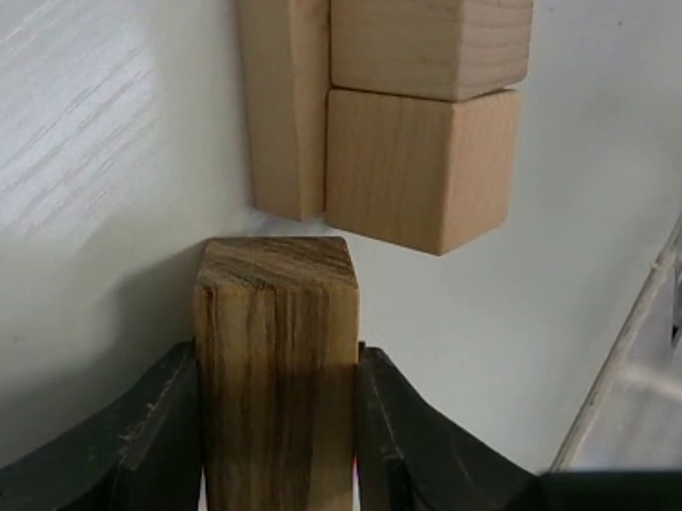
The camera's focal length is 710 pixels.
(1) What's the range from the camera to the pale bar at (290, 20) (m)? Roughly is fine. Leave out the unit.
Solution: 0.13
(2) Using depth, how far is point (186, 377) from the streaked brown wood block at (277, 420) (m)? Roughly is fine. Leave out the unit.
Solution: 0.02
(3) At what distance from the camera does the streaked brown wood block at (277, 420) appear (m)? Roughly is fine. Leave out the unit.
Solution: 0.13
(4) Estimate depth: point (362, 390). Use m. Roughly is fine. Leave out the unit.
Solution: 0.12
